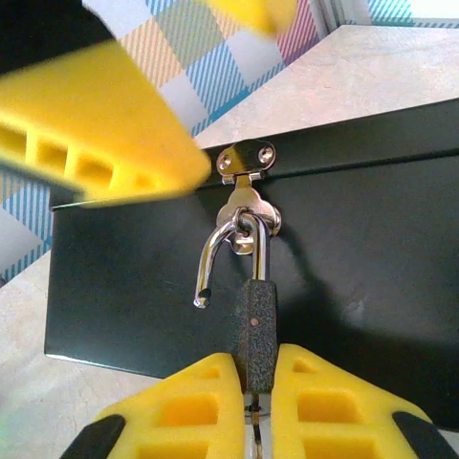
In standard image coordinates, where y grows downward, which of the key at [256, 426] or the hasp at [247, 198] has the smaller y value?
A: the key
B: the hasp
B
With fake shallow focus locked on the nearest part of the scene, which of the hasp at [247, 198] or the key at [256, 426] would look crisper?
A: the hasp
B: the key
B
